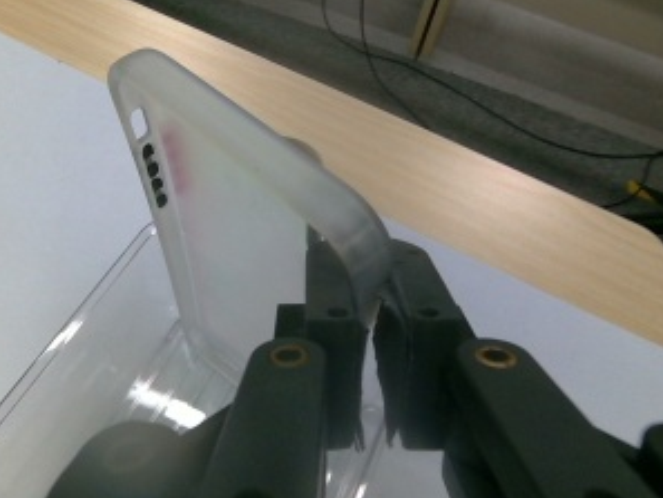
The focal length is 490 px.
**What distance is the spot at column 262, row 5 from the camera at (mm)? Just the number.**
1527

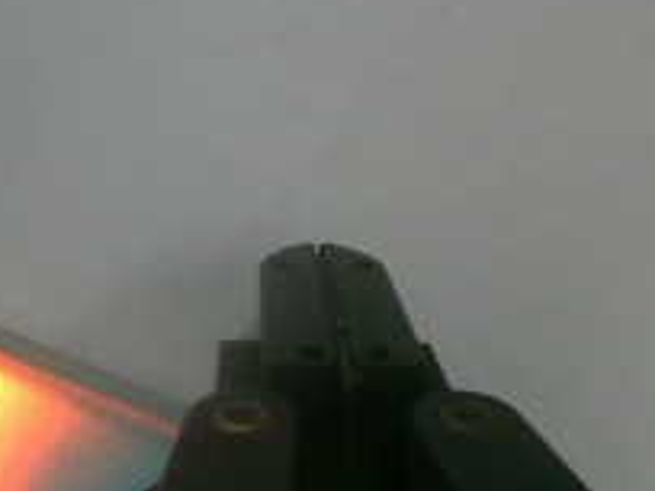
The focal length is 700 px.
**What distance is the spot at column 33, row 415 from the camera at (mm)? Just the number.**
95

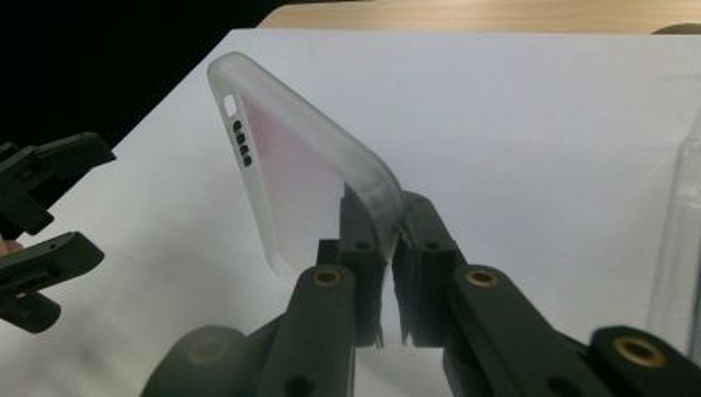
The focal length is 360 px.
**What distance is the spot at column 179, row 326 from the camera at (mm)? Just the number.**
267

